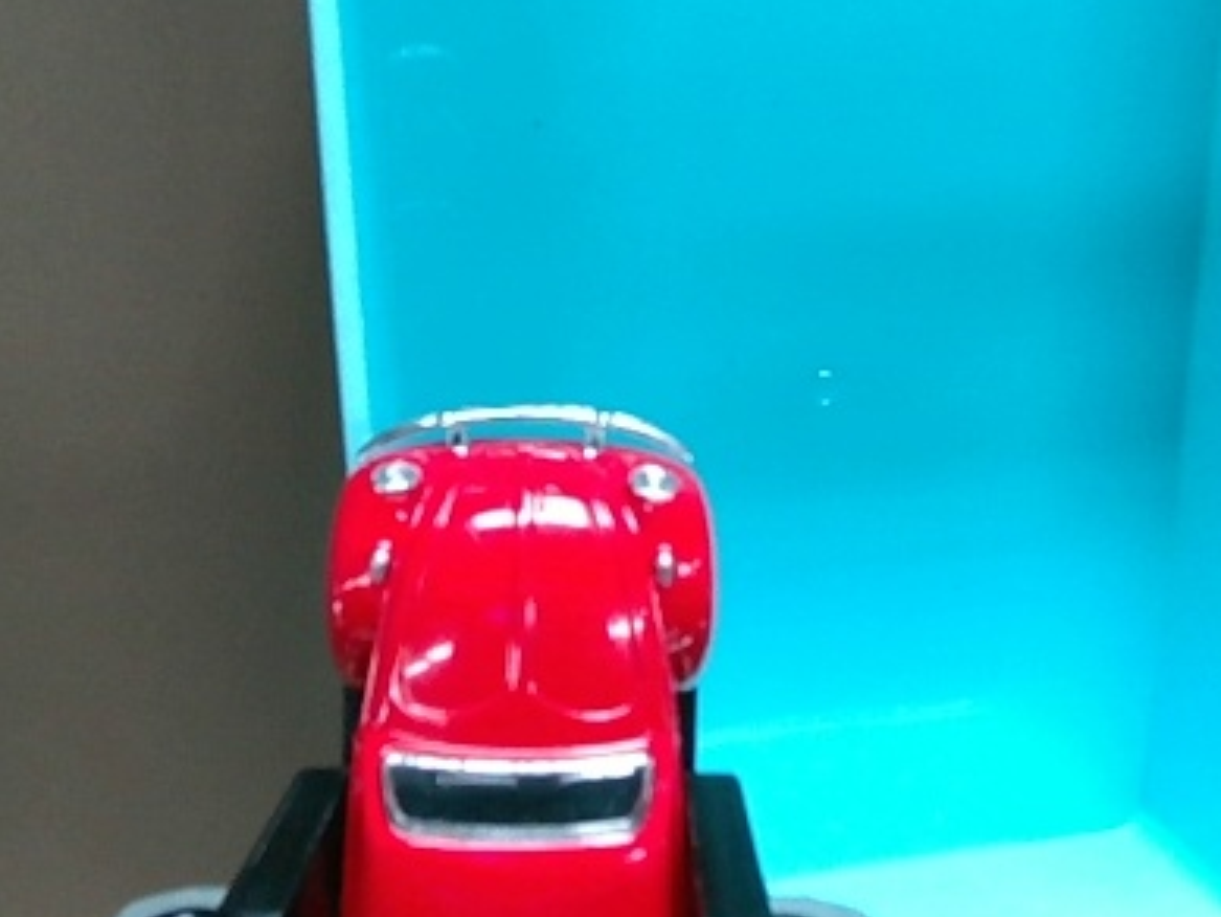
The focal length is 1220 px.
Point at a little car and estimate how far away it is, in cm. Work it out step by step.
Location: (522, 554)
Endpoints: (349, 775), (682, 775)
Span in pixels = 682 - 349 = 333 px
Physical span ≈ 3.5 cm
Distance = focal length · physical span / span in pixels = 1220 · 3.5 / 333 = 12.8 cm
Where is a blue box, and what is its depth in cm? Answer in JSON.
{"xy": [1005, 83], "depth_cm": 30.6}
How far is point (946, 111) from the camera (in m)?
0.305
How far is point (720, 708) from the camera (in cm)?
33.8
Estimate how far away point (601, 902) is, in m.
0.120
